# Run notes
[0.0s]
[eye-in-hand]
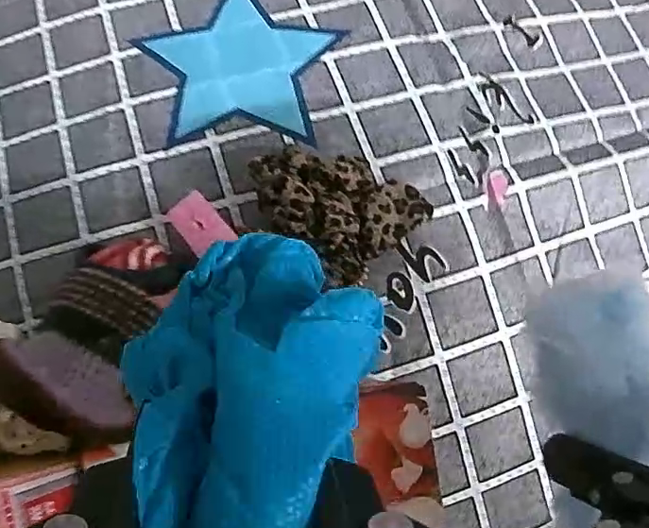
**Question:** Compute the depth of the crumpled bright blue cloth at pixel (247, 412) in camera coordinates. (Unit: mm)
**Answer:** 82 millimeters

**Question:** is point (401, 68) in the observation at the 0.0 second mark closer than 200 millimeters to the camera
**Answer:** Nope

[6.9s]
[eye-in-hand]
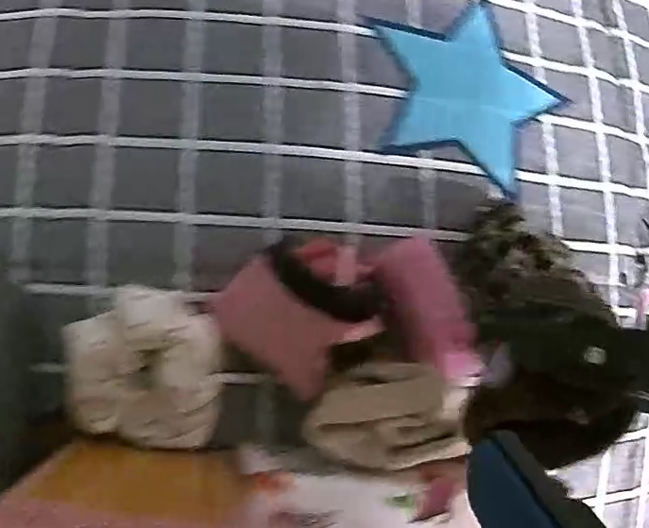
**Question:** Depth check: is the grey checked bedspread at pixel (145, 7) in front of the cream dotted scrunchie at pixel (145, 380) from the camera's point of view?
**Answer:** Nope

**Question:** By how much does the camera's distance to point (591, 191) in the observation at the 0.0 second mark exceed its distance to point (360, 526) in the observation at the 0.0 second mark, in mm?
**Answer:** 264 millimeters

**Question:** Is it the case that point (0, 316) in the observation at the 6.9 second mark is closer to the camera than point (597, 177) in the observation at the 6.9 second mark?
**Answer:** Yep

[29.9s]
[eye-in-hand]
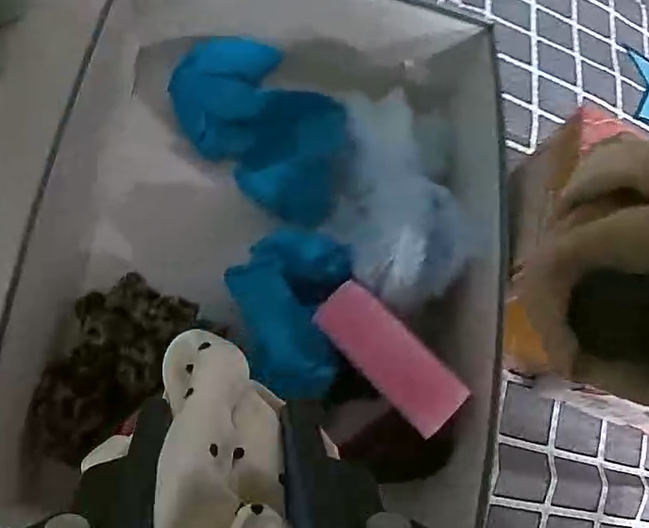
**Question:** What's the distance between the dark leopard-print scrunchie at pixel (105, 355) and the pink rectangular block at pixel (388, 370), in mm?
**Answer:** 126 millimeters

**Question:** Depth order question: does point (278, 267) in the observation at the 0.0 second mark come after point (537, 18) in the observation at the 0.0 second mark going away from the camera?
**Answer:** Nope

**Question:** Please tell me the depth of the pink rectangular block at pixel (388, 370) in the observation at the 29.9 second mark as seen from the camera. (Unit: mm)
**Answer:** 223 millimeters

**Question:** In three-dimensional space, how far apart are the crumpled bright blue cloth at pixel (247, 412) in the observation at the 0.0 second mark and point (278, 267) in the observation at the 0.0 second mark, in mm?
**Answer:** 39 millimeters

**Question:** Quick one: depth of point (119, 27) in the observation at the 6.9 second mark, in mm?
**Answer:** 280 millimeters

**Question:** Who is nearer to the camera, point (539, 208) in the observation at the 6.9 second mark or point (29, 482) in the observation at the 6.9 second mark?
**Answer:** Point (29, 482) in the observation at the 6.9 second mark

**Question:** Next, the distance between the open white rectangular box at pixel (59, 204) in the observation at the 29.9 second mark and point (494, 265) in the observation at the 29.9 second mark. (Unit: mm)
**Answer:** 193 millimeters

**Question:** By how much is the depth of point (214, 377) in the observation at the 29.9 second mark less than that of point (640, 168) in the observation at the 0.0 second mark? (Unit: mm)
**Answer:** 250 millimeters

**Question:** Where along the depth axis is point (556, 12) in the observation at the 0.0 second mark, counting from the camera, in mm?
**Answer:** 378 millimeters

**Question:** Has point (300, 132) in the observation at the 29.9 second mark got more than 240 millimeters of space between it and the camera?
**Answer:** Yep

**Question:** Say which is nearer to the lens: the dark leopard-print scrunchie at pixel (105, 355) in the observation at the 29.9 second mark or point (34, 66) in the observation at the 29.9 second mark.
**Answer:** The dark leopard-print scrunchie at pixel (105, 355) in the observation at the 29.9 second mark

